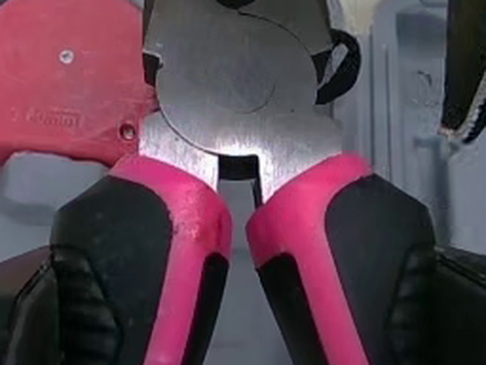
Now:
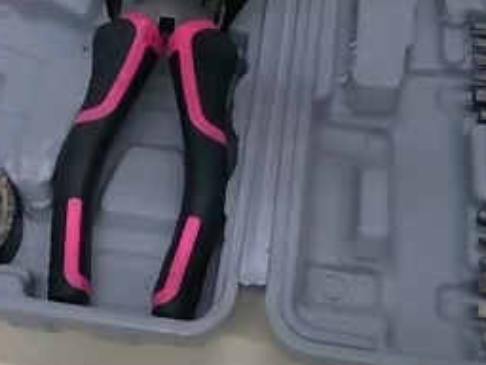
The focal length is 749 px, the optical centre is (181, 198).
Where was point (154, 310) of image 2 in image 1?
out of view
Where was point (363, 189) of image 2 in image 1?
out of view
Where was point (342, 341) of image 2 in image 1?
out of view
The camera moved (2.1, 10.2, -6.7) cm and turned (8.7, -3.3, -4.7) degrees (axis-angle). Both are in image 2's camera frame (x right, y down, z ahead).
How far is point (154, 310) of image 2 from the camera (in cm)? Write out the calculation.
Same point in image 1: out of view, so can't triangulate
Depth ~ 21.4 cm
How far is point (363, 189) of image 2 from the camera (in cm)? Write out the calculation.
Same point in image 1: out of view, so can't triangulate
Depth ~ 23.6 cm
